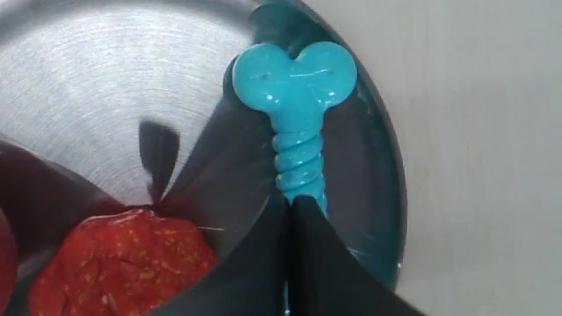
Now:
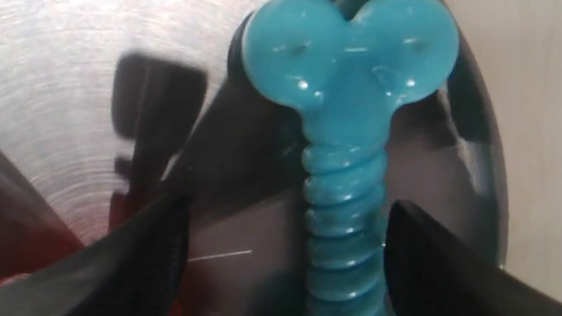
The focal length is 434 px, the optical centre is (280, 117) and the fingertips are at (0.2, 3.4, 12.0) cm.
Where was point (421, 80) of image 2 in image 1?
[337, 91]
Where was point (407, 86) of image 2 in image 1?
[330, 95]
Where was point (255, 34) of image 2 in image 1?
[239, 68]
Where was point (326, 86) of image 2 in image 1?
[282, 97]
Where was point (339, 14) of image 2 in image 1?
[288, 56]
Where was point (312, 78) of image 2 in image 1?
[274, 92]
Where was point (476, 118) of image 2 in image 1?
[379, 120]
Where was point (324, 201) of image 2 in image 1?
[286, 166]
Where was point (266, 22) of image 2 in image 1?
[245, 61]
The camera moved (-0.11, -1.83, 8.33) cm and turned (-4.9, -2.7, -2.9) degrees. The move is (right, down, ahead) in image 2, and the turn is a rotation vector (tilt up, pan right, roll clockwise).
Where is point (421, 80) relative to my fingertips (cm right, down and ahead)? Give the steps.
Match in image 1: (337, 91)
Lens distortion: small
With the camera's turn undone = (337, 91) rotated by (4.9, 2.7, 2.9) degrees = (361, 57)
Parallax in x = 361 - 421 = -60 px
Pixels from centre = 361 - 280 = 81 px
Depth = (focal length * move right - pixels from centre * move ahead) / parallax = (434 * (-0.11) - 81 * 8.33) / (-60) = (-47.74 - 674.73) / (-60) = -722.47 / (-60) = 12.0 cm
Right of the camera = (x - centre x) * depth / focal length = (421 - 280) * 12.0 / 434 = 3.9 cm
Down from the camera = (y - centre y) * depth / focal length = (80 - 117) * 12.0 / 434 = -1.0 cm
Offset = (right, down, depth) - fingertips = (3.9, -1.0, 12.0) - (0.2, 3.4, 12.0) = (3.7, -4.4, 0.0) cm
Between the fingers? no
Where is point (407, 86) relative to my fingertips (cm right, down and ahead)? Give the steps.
Match in image 1: (330, 95)
Lens distortion: small
With the camera's turn undone = (330, 95) rotated by (4.9, 2.7, 2.9) degrees = (353, 60)
Parallax in x = 353 - 407 = -54 px
Pixels from centre = 353 - 280 = 73 px
Depth = (focal length * move right - pixels from centre * move ahead) / parallax = (434 * (-0.11) - 73 * 8.33) / (-54) = (-47.74 - 608.09) / (-54) = -655.83 / (-54) = 12.1 cm
Right of the camera = (x - centre x) * depth / focal length = (407 - 280) * 12.1 / 434 = 3.5 cm
Down from the camera = (y - centre y) * depth / focal length = (86 - 117) * 12.1 / 434 = -0.9 cm
Offset = (right, down, depth) - fingertips = (3.5, -0.9, 12.1) - (0.2, 3.4, 12.0) = (3.3, -4.3, 0.1) cm
Between the fingers? no
